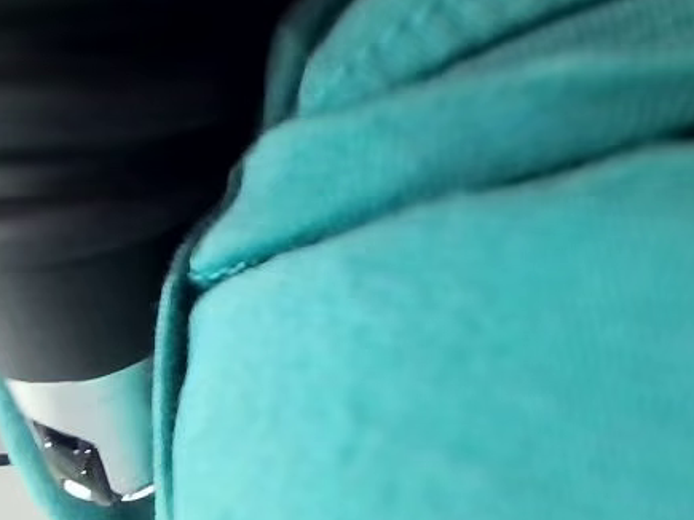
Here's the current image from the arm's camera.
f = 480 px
**how far away is point (345,297) from the camera in this shot
Reply in plain English.**
Around 5.1 centimetres.

**Point (120,77): more than 4 centimetres from the lens or not?**
yes

**How much is the distance from point (120,77) to point (115,192)? Reply in plain English.**
~1.5 centimetres

**What's the distance to point (627,244) from the camera position? Reply in plain English.**
It's about 4.4 centimetres away.

**What's the camera depth reading for point (31,195)? Reply in plain English.**
It's roughly 5.8 centimetres from the lens.

**Checking: how far is point (303,390) from point (31,195)? Reply in plain English.**
About 4.2 centimetres.

**What's the distance from my viewpoint to point (115,192)? Reply in plain English.**
It's 6.2 centimetres away.

**Let me know the depth of point (603,460). Reply in plain English.**
It's 4.0 centimetres away.

